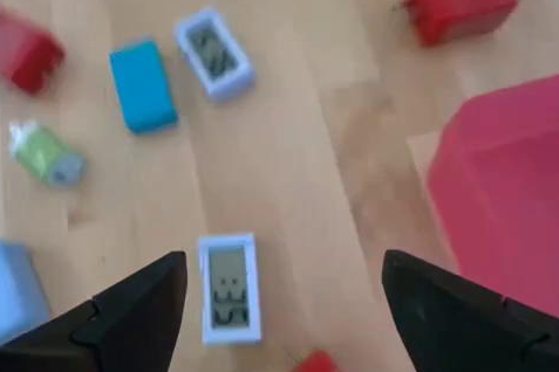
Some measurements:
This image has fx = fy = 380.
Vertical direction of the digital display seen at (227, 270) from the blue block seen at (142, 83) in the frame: down
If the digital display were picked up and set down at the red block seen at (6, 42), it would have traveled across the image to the left.
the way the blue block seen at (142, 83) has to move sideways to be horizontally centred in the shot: right.
